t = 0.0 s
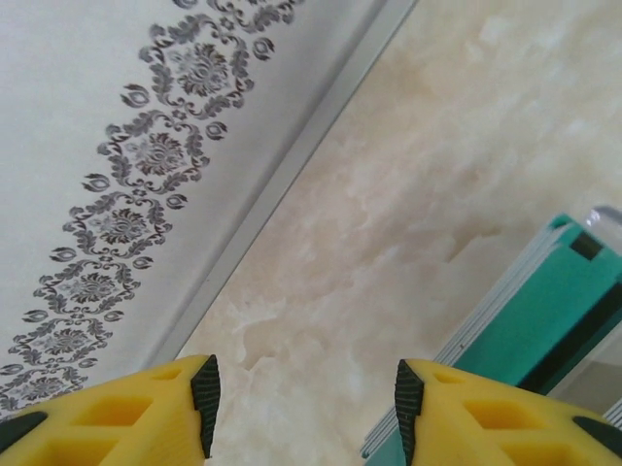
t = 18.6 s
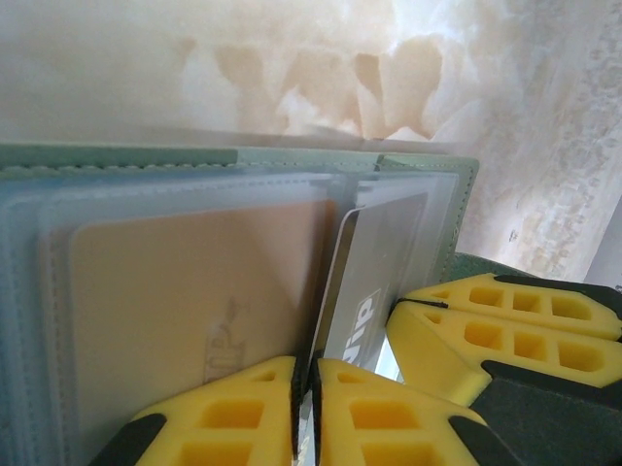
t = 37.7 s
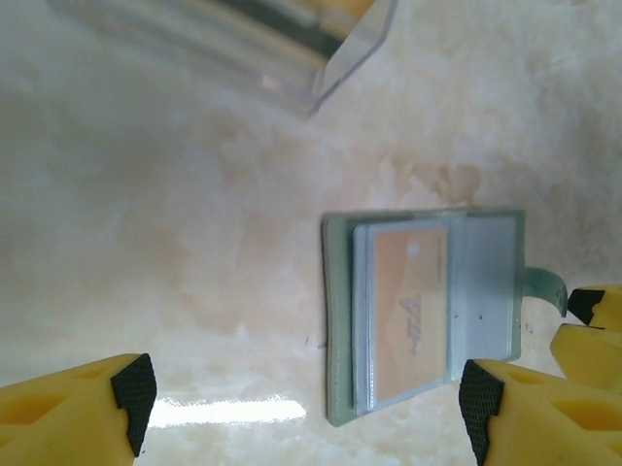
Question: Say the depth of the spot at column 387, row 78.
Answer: about 0.198 m

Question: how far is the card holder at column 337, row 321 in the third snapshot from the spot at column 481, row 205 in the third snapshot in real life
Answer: about 0.127 m

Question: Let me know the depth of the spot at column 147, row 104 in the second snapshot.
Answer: about 0.060 m

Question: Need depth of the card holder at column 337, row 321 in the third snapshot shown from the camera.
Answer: about 0.187 m

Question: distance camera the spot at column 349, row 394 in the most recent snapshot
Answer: about 0.193 m

